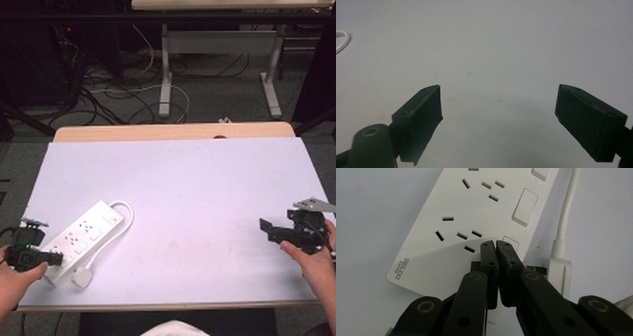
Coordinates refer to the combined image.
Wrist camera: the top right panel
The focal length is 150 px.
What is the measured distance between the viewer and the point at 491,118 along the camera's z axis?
0.164m

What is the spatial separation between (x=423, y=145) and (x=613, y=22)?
0.306m

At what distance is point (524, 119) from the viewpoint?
6.20 inches

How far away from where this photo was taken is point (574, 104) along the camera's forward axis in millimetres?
80

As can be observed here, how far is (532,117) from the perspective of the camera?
6.20 inches

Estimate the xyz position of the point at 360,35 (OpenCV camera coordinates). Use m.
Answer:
(-0.270, -0.106, 0.331)

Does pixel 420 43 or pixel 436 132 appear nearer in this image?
pixel 436 132

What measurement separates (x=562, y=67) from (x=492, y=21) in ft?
0.518

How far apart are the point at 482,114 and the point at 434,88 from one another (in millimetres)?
90

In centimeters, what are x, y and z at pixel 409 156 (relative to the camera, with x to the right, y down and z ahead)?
(-3.3, 3.2, 6.6)

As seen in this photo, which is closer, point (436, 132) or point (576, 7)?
point (436, 132)

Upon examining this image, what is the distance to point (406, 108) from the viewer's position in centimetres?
6.8

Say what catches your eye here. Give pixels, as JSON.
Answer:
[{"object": "white cord", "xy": [341, 38]}]

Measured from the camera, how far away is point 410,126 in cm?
6.3

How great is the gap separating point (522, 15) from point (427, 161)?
0.274m

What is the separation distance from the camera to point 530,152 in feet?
0.452

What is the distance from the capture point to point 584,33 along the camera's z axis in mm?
228

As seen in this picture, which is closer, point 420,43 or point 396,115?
point 396,115
